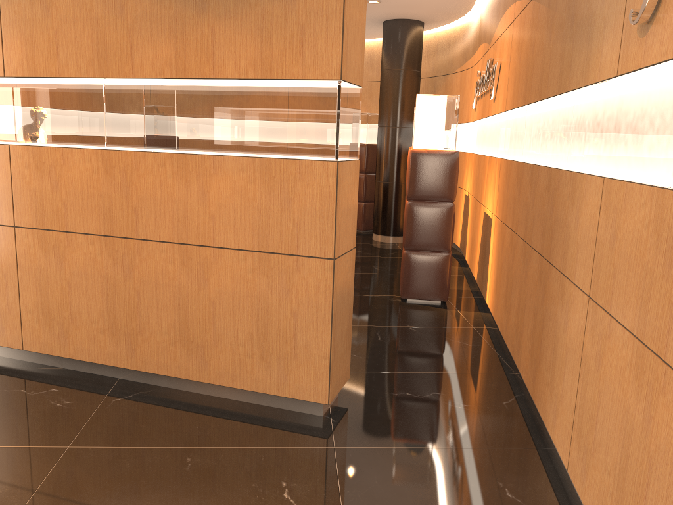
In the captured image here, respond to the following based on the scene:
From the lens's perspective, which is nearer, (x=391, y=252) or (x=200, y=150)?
(x=200, y=150)

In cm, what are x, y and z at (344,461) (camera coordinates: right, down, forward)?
(4, 103, 288)

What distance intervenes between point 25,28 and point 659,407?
3.73 m

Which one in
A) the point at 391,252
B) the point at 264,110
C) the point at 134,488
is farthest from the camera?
the point at 391,252

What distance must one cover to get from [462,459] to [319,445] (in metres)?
0.73

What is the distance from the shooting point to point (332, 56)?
2.91m

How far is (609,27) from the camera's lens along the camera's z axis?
2.47 metres

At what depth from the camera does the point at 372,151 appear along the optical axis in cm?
975

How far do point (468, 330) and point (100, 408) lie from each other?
299 cm

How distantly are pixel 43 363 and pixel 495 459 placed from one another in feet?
9.67

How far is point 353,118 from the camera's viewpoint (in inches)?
125

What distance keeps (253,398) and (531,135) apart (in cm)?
251

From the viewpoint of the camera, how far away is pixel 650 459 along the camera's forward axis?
1.83 meters

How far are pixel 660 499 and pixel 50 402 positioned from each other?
309 cm

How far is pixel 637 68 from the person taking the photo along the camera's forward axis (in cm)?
213

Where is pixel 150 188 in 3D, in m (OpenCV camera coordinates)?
(-1.07, -0.37, 3.36)

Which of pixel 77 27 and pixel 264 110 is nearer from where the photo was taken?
pixel 264 110

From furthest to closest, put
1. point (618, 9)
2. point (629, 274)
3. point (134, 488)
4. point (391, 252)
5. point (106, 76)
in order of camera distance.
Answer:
point (391, 252), point (106, 76), point (134, 488), point (618, 9), point (629, 274)

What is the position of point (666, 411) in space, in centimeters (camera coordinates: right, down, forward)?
(99, 48, 175)

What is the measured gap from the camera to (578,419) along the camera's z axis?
2561mm

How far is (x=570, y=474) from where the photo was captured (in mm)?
2625

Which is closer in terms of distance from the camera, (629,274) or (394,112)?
(629,274)

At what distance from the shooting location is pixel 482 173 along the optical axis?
6.34 metres
